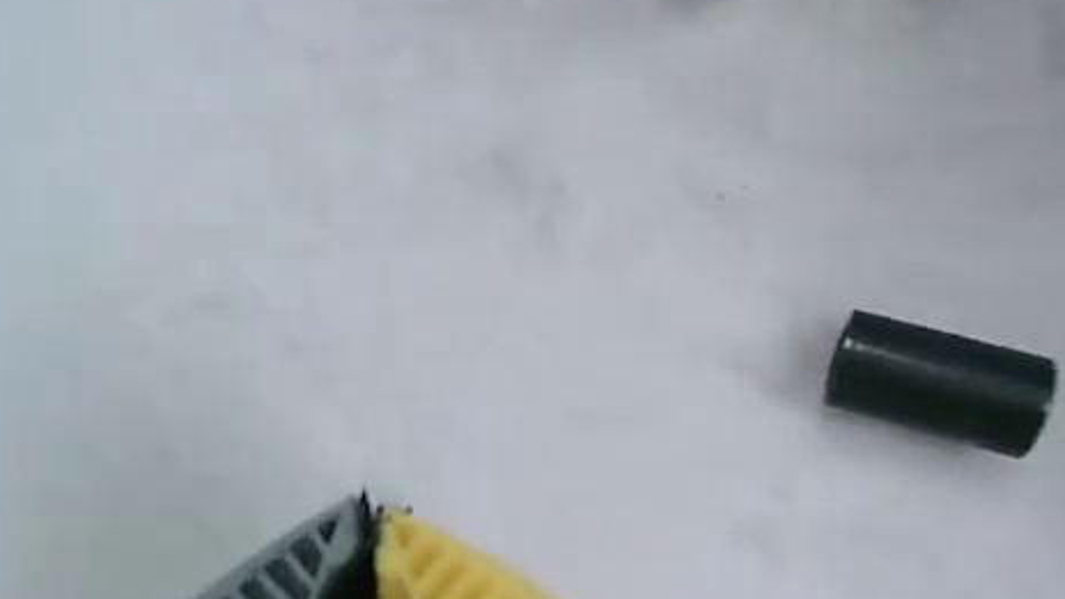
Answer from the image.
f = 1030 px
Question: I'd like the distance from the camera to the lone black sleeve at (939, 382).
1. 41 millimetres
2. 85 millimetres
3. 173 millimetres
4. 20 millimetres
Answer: 3

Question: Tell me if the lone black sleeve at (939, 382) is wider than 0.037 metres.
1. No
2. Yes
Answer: 1

